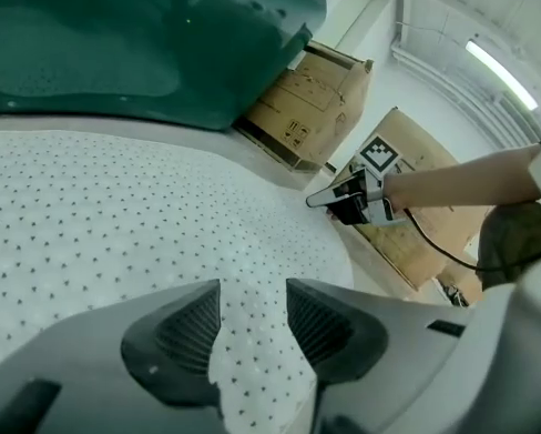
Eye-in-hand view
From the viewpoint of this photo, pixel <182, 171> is 0.236 m away.
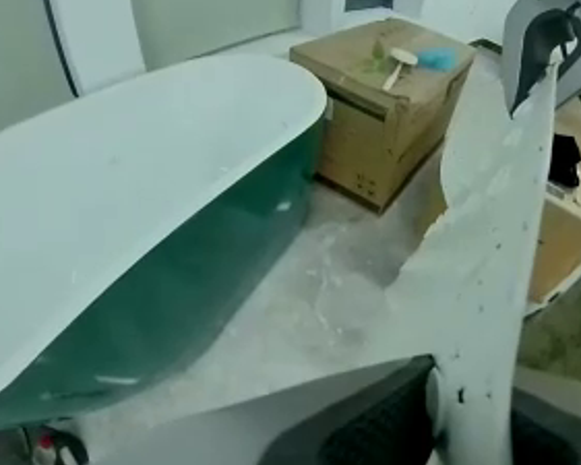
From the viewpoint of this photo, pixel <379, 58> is 0.966 m away.
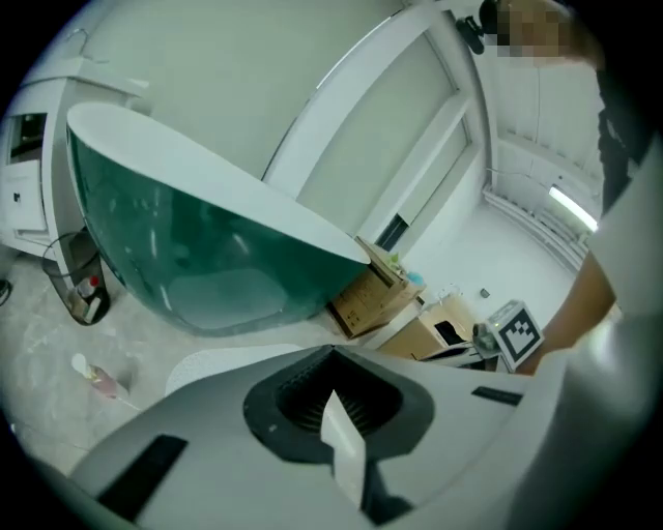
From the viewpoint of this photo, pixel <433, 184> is 1.815 m away.
